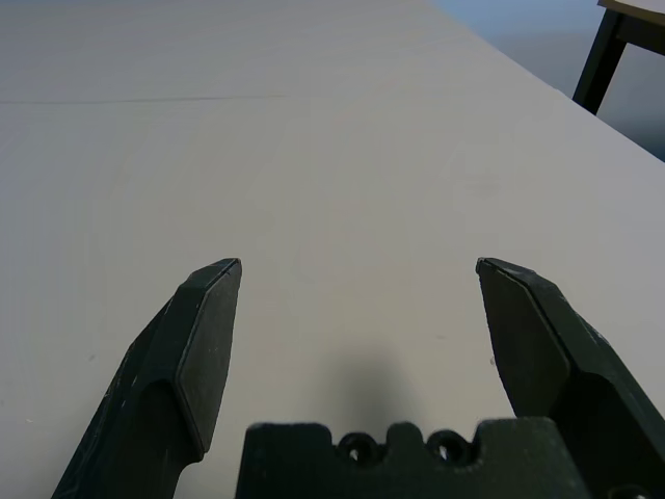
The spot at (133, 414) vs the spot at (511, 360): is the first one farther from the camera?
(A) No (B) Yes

(A) No

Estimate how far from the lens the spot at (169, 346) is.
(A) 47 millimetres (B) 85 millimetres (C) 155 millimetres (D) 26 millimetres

(B) 85 millimetres

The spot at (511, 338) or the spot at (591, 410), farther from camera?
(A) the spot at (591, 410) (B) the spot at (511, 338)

(B) the spot at (511, 338)

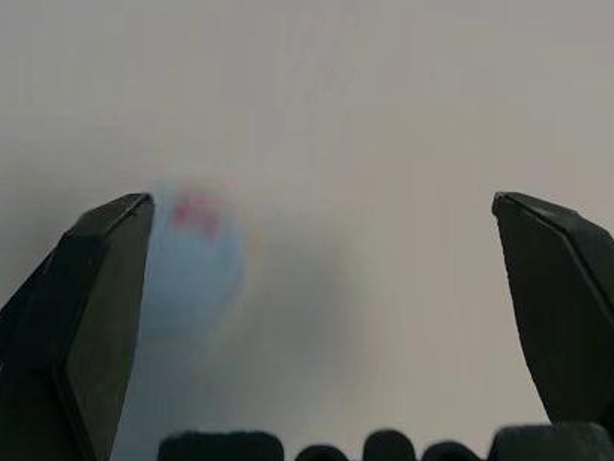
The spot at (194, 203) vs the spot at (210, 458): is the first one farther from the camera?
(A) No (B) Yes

(B) Yes

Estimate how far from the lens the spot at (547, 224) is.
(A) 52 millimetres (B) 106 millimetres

(B) 106 millimetres

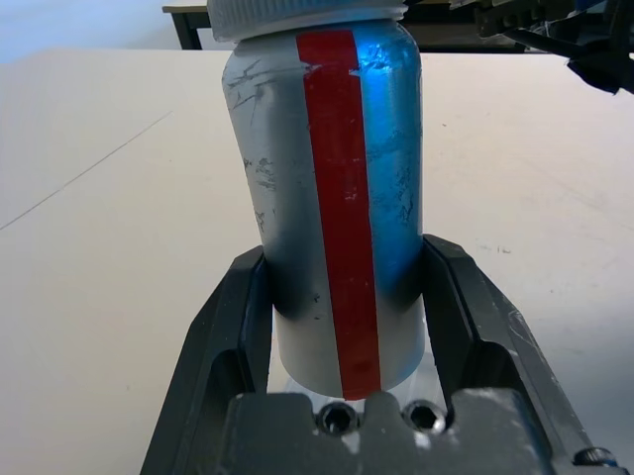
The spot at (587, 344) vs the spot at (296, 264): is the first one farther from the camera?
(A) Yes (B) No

(A) Yes

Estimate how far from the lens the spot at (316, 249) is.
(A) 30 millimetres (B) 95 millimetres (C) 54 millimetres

(B) 95 millimetres

